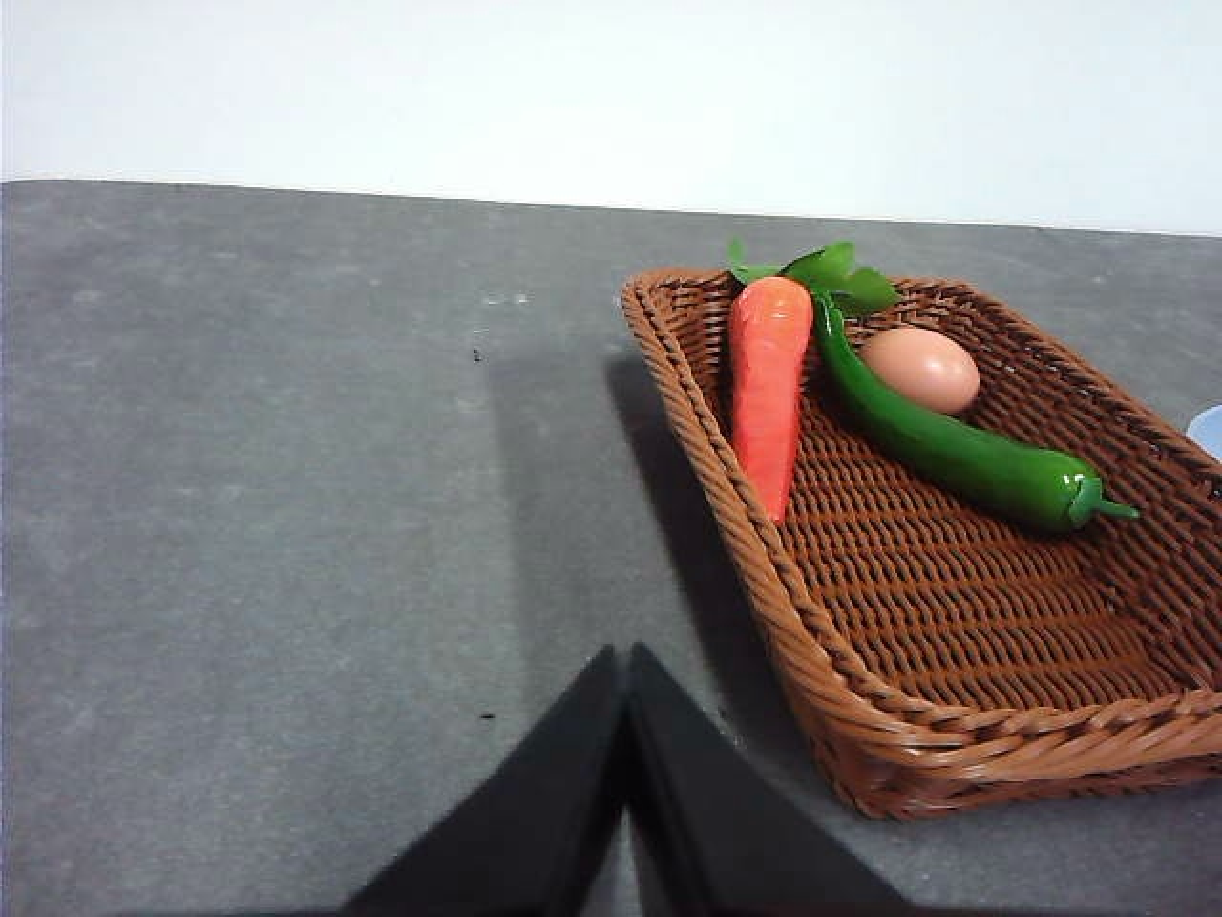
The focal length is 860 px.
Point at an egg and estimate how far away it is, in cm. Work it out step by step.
Position in the image: (921, 369)
Edge pixels: (875, 334), (975, 398)
Size in pixels = √((975 - 875)² + (398 - 334)²) = 119 px
Actual size ≈ 5.6 cm
Distance from the camera = focal length × actual size / size in pixels = 860 × 5.6 / 119 = 40.5 cm
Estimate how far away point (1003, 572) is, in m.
0.34
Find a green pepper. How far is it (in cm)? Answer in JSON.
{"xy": [946, 446], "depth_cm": 37.1}
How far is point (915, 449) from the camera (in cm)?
38.1
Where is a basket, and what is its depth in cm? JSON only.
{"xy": [955, 717], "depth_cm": 19.6}
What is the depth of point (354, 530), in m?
0.34
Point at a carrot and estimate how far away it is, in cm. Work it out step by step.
Position in the image: (768, 392)
Edge pixels: (734, 401), (799, 401)
Size in pixels = 799 - 734 = 65 px
Actual size ≈ 2.8 cm
Distance from the camera = focal length × actual size / size in pixels = 860 × 2.8 / 65 = 37.0 cm
